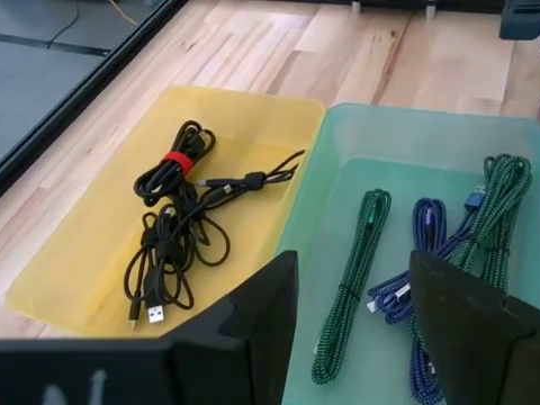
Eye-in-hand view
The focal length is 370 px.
[request] Do we move right or left to line up with the teal tray at (433, 118)?
[reply] right
[request] camera image wise should i go up or down to be aiming at the teal tray at (433, 118)
[reply] up
[request] Estimate the left/right move needed to align the gripper with the yellow tray at (84, 248). I need it in centimeters.
[reply] left by 22.8
[request] Determine if the end effector, advanced 40 cm along its pointing direction, would still be short of the yellow tray at (84, 248).
[reply] No.
